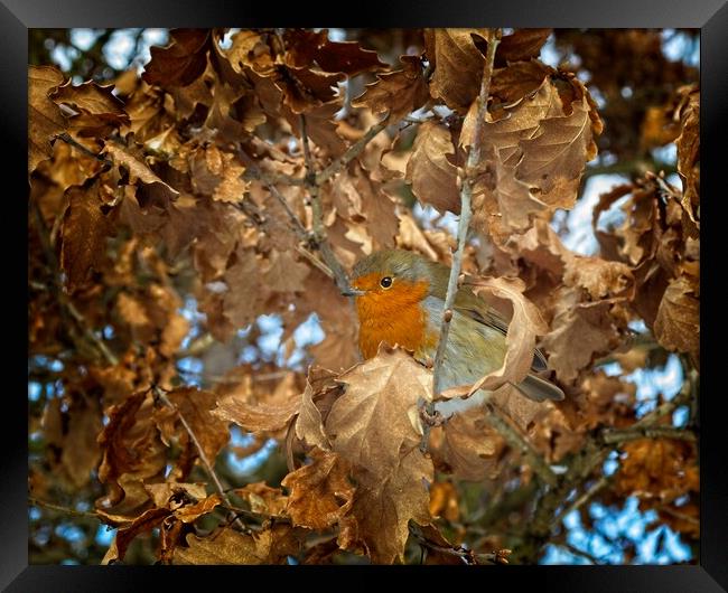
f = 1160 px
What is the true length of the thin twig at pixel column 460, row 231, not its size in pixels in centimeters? Roughly 19.6 centimeters.
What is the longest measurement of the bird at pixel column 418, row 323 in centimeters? Roughly 14.3 centimeters at its longest.
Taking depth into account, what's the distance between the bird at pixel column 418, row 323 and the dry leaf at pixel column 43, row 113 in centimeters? 24.2 centimeters or so.
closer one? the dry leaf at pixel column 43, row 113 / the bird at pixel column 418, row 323 The dry leaf is in front.
